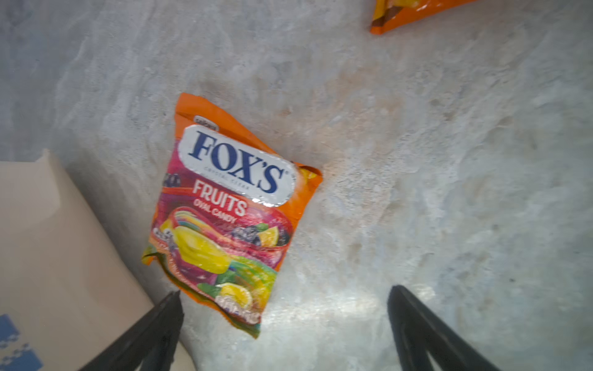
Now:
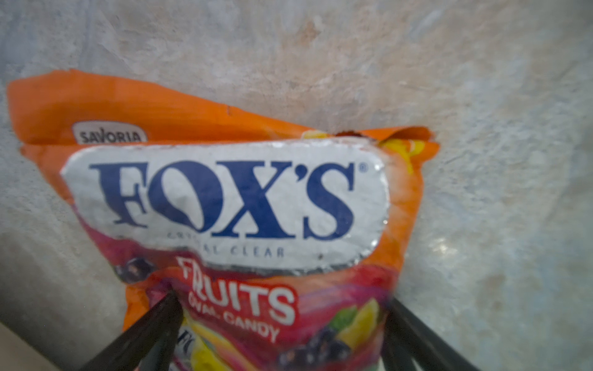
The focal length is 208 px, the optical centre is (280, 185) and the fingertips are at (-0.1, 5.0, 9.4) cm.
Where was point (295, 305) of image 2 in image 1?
[245, 209]
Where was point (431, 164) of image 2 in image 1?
[331, 181]
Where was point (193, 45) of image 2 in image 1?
[235, 105]
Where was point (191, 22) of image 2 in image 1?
[236, 95]
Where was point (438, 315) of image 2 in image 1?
[329, 261]
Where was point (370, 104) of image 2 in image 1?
[308, 148]
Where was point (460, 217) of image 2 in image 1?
[342, 210]
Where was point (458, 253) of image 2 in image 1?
[340, 228]
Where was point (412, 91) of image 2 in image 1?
[326, 146]
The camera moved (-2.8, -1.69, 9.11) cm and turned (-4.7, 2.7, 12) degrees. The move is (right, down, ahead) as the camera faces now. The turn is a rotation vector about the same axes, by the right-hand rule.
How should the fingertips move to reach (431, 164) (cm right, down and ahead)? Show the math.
Same point in image 1: (331, 181)
Lens distortion: small
With the camera's turn undone = (331, 181) rotated by (4.7, -2.7, -12) degrees = (317, 155)
Disparity in x = 317 - 431 = -114 px
Pixels from centre = 317 - 280 = 37 px
Depth = (focal length × move right - pixels from centre × move ahead) / disparity = (208 × (-2.8) - 37 × 9.11) / (-114) = (-582.4 - 337.07) / (-114) = -919.47 / (-114) = 8.1 cm
Right of the camera = (x - centre x) × depth / focal length = (431 - 280) × 8.1 / 208 = 5.9 cm
Down from the camera = (y - centre y) × depth / focal length = (164 - 185) × 8.1 / 208 = -0.8 cm
From the fingertips = (right, down, depth) - fingertips = (5.9, -0.8, 8.1) - (-0.1, 5.0, 9.4) = (6.0, -5.8, -1.3) cm
Between the fingers? no
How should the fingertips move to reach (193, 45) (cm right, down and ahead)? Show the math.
Same point in image 1: (235, 105)
Lens distortion: small
With the camera's turn undone = (235, 105) rotated by (4.7, -2.7, -12) degrees = (205, 96)
Disparity in y = 96 - 45 = 51 px
Pixels from centre = 96 - 185 = -89 px
Depth = (focal length × move down - pixels from centre × move ahead) / disparity = (208 × (-1.69) - (-89) × 9.11) / 51 = (-351.52 - (-810.79)) / 51 = 459.27 / 51 = 9.0 cm
Right of the camera ≈ -3.8 cm
Down from the camera ≈ -5.7 cm
From the fingertips = (right, down, depth) - fingertips = (-3.8, -5.7, 9.0) - (-0.1, 5.0, 9.4) = (-3.7, -10.7, -0.4) cm
Between the fingers? no
